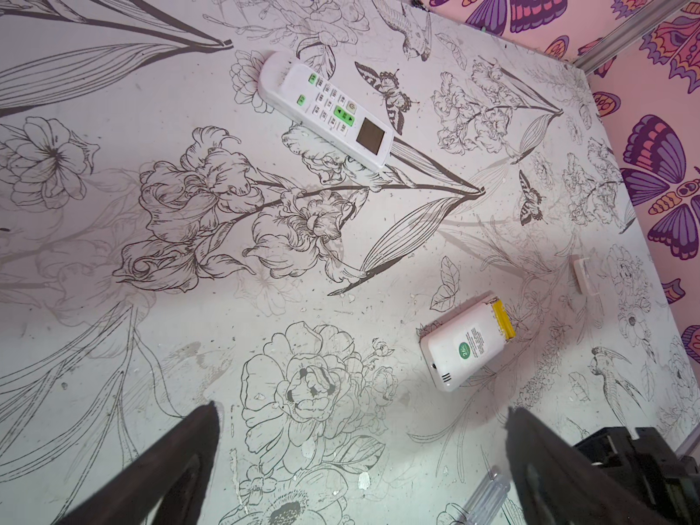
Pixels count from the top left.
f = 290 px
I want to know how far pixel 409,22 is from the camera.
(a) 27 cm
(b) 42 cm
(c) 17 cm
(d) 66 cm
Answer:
(b)
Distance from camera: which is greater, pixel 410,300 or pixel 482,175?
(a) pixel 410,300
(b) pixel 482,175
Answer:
(b)
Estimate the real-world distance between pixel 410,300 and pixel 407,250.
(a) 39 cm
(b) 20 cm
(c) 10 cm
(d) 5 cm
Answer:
(d)
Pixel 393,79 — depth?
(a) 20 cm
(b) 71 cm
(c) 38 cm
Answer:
(c)
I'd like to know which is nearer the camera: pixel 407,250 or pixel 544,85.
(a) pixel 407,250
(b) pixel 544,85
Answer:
(a)
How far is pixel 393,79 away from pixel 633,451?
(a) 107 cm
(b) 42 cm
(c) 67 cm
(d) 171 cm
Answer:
(b)
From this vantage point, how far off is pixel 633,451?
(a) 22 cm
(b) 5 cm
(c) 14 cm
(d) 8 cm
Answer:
(a)
